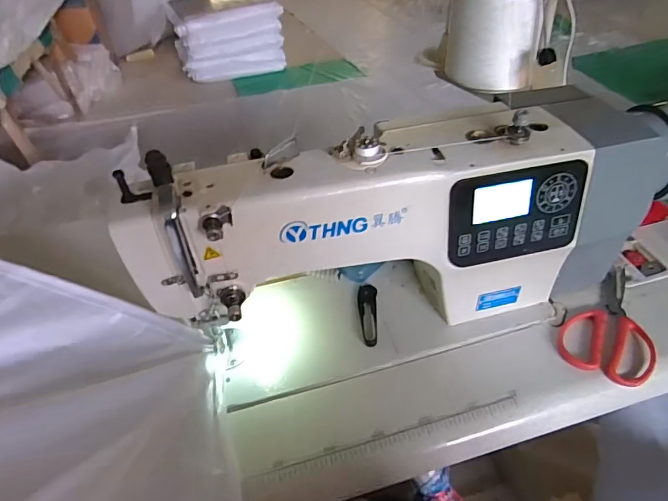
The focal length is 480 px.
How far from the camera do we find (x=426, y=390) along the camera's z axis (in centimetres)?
51.9

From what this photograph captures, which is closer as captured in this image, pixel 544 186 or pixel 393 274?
pixel 544 186

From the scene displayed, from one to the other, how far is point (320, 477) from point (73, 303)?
351 millimetres

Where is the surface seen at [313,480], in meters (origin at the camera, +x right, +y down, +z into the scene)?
(-0.019, 0.223, 0.471)

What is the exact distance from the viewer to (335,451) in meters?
0.485

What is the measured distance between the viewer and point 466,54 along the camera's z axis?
80.7cm

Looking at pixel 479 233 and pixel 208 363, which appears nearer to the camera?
pixel 479 233

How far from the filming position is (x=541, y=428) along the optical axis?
49.9 centimetres

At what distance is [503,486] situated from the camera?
108.9 centimetres

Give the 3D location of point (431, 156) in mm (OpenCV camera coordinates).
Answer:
(95, -91, 460)

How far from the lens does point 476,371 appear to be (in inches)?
20.86

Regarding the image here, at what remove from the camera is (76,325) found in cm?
58.5

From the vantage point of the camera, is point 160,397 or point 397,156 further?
point 160,397

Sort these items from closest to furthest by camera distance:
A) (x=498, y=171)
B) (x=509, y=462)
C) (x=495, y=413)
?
1. (x=498, y=171)
2. (x=495, y=413)
3. (x=509, y=462)

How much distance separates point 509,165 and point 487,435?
0.280 m

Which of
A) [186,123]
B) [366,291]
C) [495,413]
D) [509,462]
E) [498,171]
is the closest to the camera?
[498,171]

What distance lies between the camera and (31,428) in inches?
19.16

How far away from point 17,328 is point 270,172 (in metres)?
0.363

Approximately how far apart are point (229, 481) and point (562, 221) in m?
0.426

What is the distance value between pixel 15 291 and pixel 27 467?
0.722 ft

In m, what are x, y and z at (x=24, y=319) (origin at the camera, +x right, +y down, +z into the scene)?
(-0.352, 0.079, 0.586)

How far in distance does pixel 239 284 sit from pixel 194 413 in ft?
0.476

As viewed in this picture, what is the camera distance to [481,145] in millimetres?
465
